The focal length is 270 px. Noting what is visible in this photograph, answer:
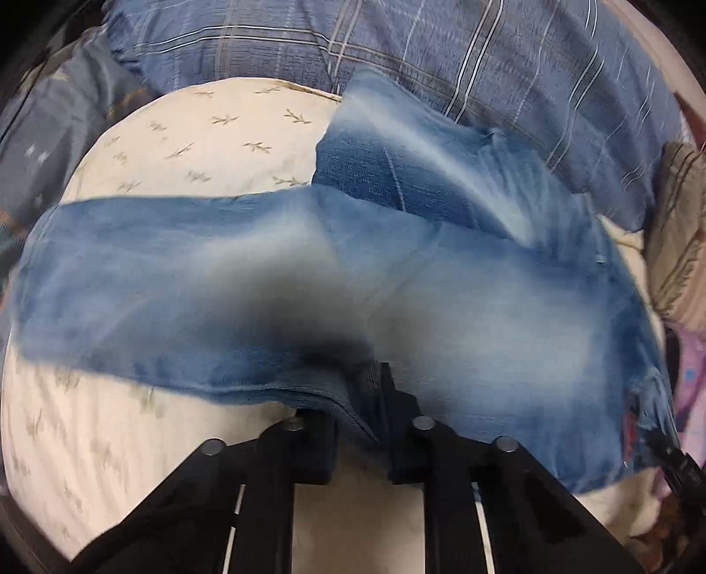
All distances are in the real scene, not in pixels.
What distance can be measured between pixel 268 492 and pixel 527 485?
0.218ft

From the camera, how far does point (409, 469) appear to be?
0.06m

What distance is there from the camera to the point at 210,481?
52mm

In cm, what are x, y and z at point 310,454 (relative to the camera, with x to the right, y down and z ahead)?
(-1.3, 4.7, 7.0)

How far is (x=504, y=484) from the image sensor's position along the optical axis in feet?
0.17

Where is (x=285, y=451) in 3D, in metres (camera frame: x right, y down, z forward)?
(-0.020, 0.044, 0.066)

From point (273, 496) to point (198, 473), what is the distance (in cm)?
2.4

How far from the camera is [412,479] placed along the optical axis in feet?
0.21

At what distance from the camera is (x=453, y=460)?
0.200 ft

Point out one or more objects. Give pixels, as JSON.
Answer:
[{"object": "cream leaf-print bedspread", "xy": [212, 128]}]

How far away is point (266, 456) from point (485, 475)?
64mm

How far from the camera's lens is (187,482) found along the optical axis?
0.05 m

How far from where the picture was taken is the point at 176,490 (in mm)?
45

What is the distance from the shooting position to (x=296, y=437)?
73mm
